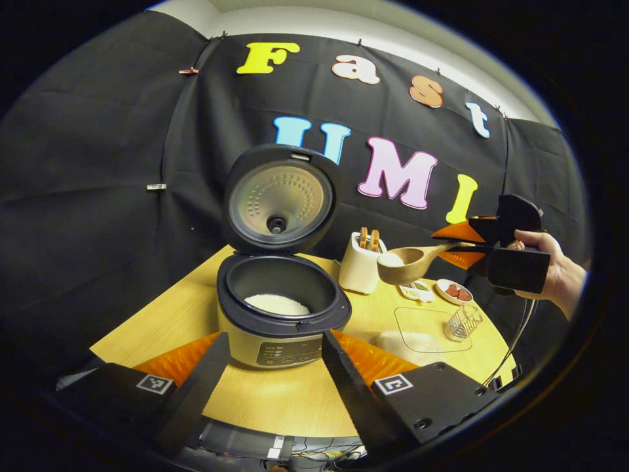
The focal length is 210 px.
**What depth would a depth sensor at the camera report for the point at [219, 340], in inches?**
Around 4.6 inches.

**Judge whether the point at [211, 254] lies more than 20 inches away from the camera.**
Yes.

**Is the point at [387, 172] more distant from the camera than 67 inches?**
No.

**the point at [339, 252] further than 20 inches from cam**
Yes.

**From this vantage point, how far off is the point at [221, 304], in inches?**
Around 10.6 inches.

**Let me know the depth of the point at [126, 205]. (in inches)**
Around 22.7 inches.

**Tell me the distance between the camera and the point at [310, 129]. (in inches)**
Around 32.0 inches.

